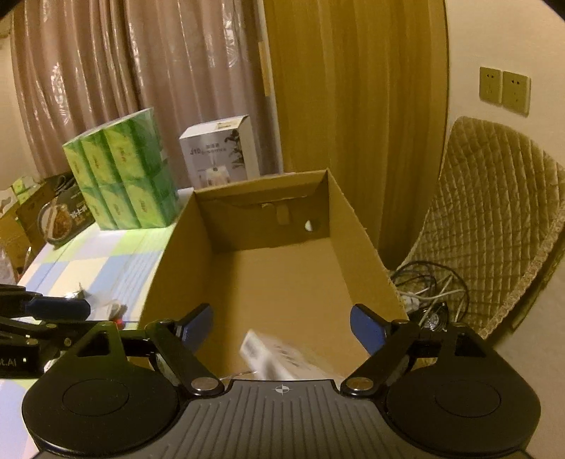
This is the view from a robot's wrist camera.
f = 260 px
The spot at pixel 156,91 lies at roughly 45.3in from the camera.
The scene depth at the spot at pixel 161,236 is 20.3in.
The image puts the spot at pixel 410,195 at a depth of 29.0in.
